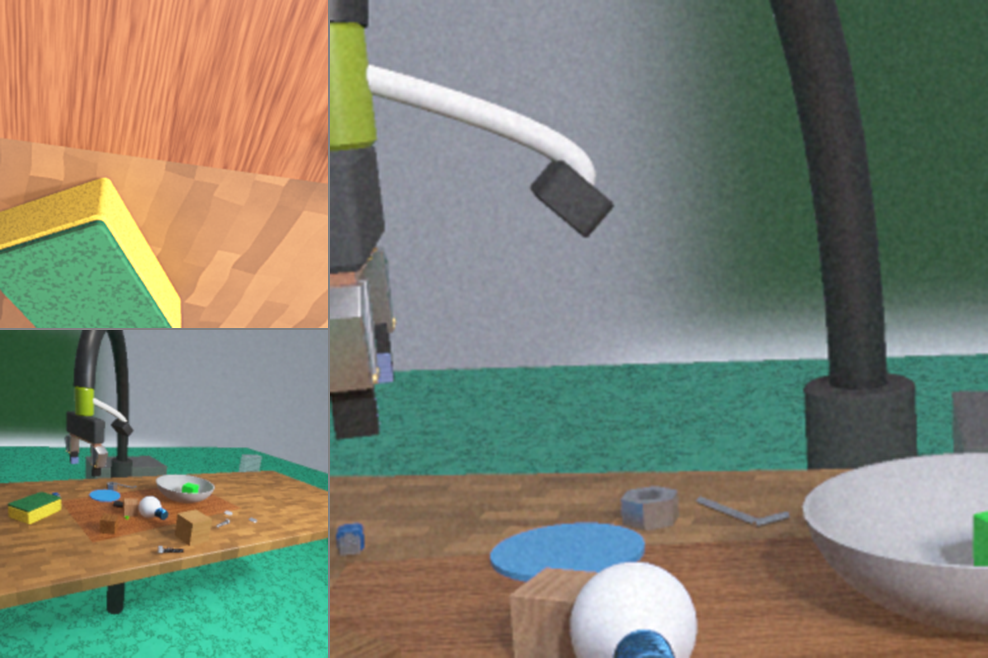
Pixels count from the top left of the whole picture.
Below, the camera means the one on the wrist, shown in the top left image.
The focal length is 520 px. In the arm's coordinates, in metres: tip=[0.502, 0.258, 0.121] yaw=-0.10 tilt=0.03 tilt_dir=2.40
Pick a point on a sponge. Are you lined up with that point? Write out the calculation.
Sponge: at (84, 276)
Where the gripper would land: (172, 77)
Error right in the picture: about -0.038 m
Error up in the picture: about -0.084 m
Picture right, in the arm's axes = (cos(yaw), sin(yaw)) = (cos(-0.10), sin(-0.10)) = (0.995, -0.100)
Picture up, in the arm's axes = (-sin(yaw), cos(yaw)) = (0.100, 0.995)
Move = error right * picture right + error up * picture up = -0.038 * (0.995, -0.100) + (-0.084) * (0.100, 0.995) = (-0.046, -0.080) m
Goal = tip + move = (0.502, 0.258) + (-0.046, -0.080) = (0.456, 0.178) m
Distance to move = sqrt((-0.046)^2 + (-0.080)^2) = 0.092 m
Lined up (within 0.02 m)? 0.092 >= 0.02, so no
